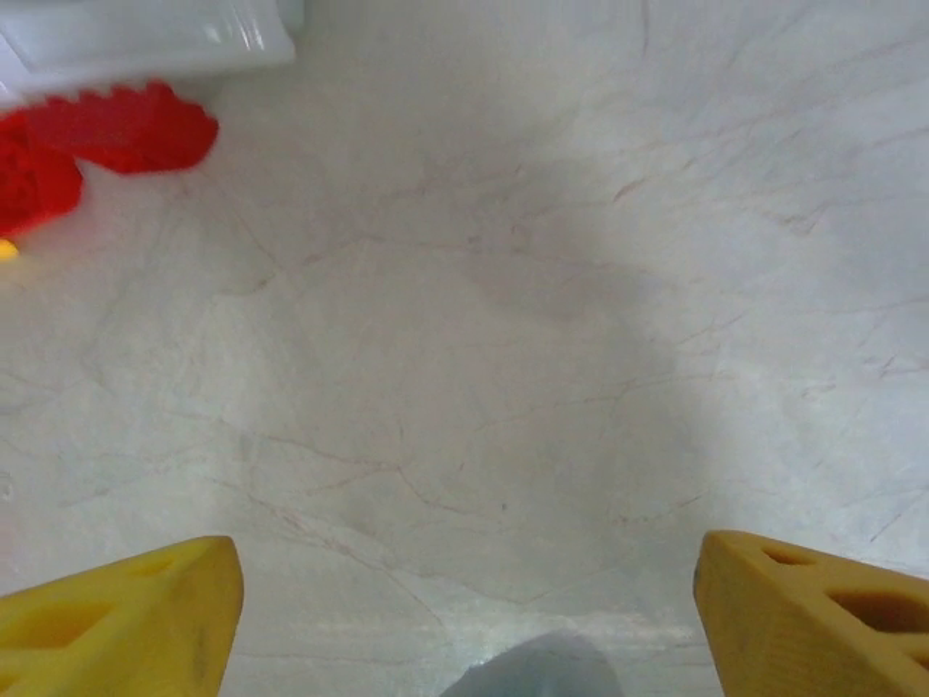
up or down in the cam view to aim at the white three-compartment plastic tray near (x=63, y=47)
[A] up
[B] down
A

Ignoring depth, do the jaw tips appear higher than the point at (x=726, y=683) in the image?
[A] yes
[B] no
A

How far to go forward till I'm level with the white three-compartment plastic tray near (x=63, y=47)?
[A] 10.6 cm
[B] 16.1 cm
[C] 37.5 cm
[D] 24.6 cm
B

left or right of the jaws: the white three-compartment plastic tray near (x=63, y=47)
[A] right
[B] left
B

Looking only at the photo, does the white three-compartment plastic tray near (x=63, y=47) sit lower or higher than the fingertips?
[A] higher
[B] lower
A

